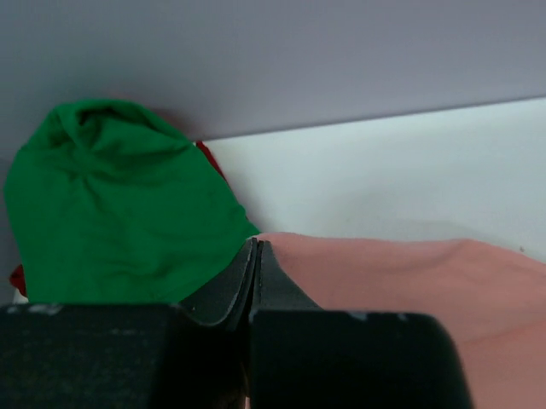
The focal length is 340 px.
<question>What's the distance to point (315, 166) from the camera position (cm)? Roughly is fine. Write numbers in words.</question>
<answer>Thirty-four centimetres.</answer>
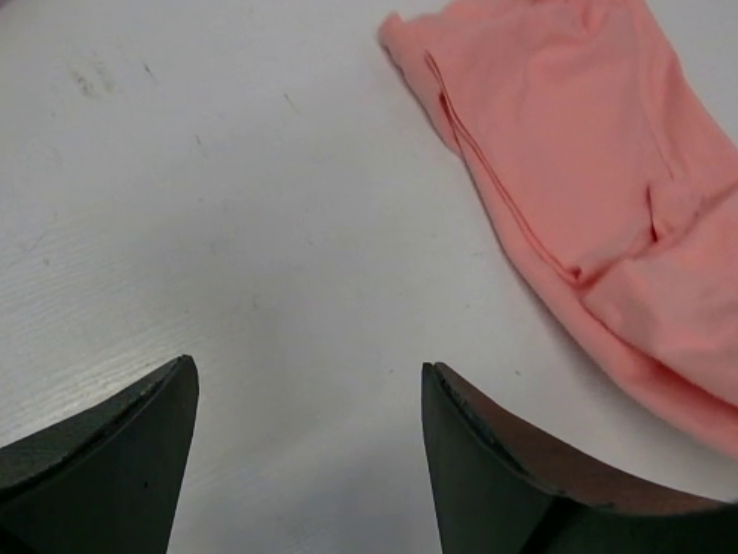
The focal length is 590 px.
<question>What's the distance to point (242, 50) from the camera position (cm)? Roughly is fine. Write numbers in words.</question>
<answer>Thirty-seven centimetres.</answer>
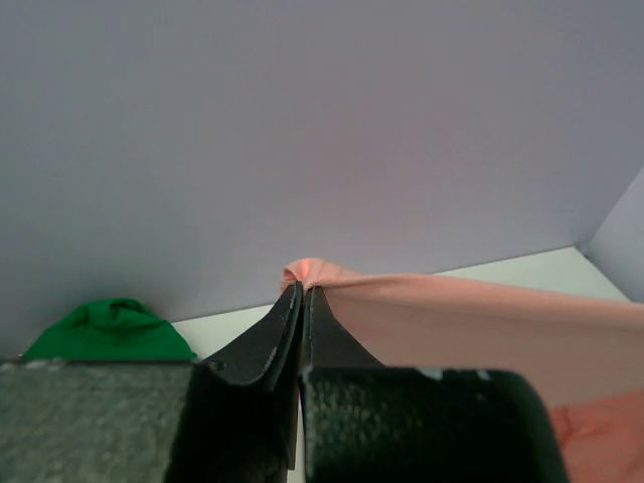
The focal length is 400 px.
<question>What's the distance to point (437, 258) from the camera position (cm)? Roughly is fine. Write numbers in words.</question>
<answer>Seventy-nine centimetres.</answer>
